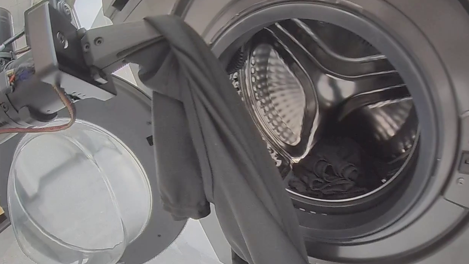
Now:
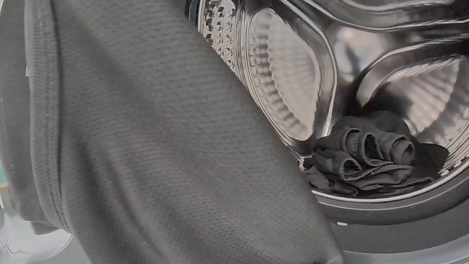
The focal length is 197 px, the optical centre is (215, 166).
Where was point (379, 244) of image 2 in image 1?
[326, 224]
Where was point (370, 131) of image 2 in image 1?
[331, 160]
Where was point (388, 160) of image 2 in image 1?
[340, 177]
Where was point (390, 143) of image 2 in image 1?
[342, 168]
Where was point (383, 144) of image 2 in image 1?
[337, 168]
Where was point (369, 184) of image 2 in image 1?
[328, 191]
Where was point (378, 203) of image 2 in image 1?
[334, 202]
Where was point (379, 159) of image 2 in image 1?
[335, 177]
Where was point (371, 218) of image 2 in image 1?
[326, 210]
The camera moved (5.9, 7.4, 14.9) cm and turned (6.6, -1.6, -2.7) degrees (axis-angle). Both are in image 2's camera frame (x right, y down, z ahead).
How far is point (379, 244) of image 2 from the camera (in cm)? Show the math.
Match in image 1: (326, 224)
Lens distortion: too large to triangulate
Depth ≈ 11.2 cm
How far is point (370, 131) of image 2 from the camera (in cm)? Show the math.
Match in image 1: (331, 160)
Lens distortion: too large to triangulate
Depth ≈ 17.8 cm
